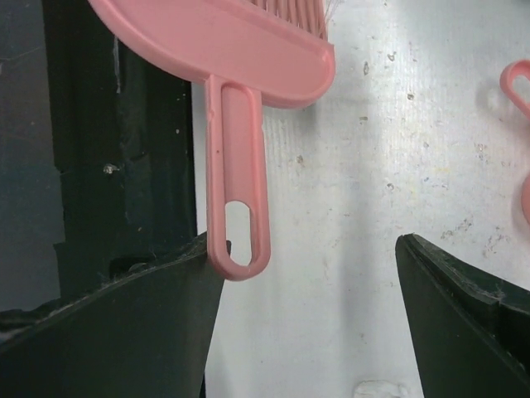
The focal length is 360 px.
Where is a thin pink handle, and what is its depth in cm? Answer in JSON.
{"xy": [236, 169], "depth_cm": 13.5}
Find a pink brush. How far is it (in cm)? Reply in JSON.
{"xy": [226, 43], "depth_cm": 15.3}
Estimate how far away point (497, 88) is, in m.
0.298
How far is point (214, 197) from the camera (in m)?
0.124
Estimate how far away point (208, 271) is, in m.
0.124
